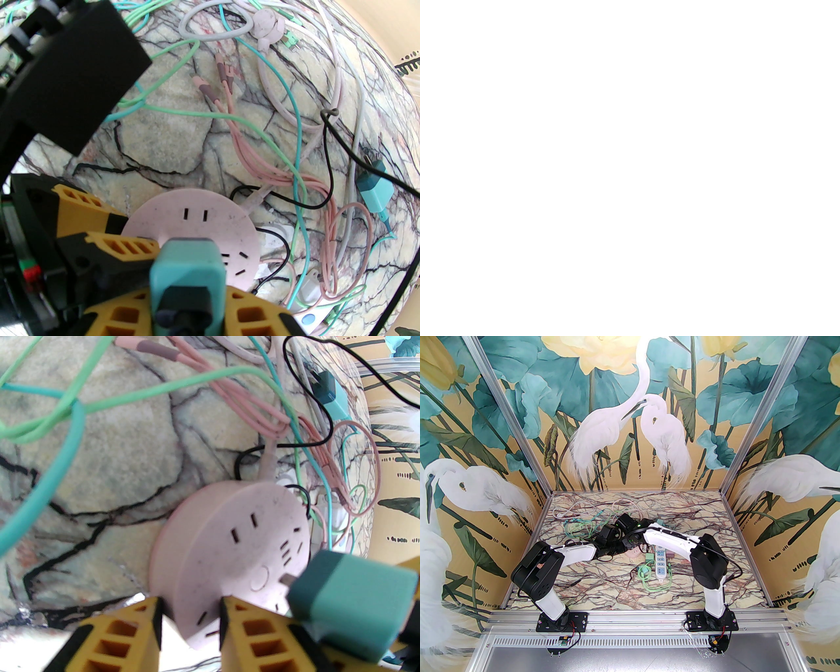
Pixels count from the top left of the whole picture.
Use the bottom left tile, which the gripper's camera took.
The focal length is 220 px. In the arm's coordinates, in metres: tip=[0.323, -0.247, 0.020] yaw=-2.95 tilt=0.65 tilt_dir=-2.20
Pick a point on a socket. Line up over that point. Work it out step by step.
Socket: at (229, 539)
Going straight down, the gripper lands at: (179, 598)
Error right in the picture ≈ 0.017 m
Error up in the picture ≈ 0.029 m
Picture right, in the arm's axes = (cos(yaw), sin(yaw)) = (cos(-2.95), sin(-2.95)) = (-0.982, -0.190)
Picture up, in the arm's axes = (-sin(yaw), cos(yaw)) = (0.190, -0.982)
Move = error right × picture right + error up × picture up = 0.017 × (-0.982, -0.190) + 0.029 × (0.190, -0.982) = (-0.011, -0.032) m
Target = tip + move = (0.323, -0.247) + (-0.011, -0.032) = (0.312, -0.279) m
Length of the move = √((-0.011)² + (-0.032)²) = 0.034 m
Already lined up (within 0.02 m)? 0.034 ≥ 0.02, so no
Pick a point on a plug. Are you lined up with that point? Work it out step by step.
Plug: at (350, 598)
Going straight down, the gripper lands at: (179, 598)
Error right in the picture ≈ 0.018 m
Error up in the picture ≈ 0.019 m
Picture right, in the arm's axes = (cos(yaw), sin(yaw)) = (cos(-2.95), sin(-2.95)) = (-0.982, -0.190)
Picture up, in the arm's axes = (-sin(yaw), cos(yaw)) = (0.190, -0.982)
Move = error right × picture right + error up × picture up = 0.018 × (-0.982, -0.190) + 0.019 × (0.190, -0.982) = (-0.014, -0.022) m
Target = tip + move = (0.323, -0.247) + (-0.014, -0.022) = (0.309, -0.269) m
Length of the move = √((-0.014)² + (-0.022)²) = 0.026 m
Lined up (within 0.02 m)? 0.026 ≥ 0.02, so no
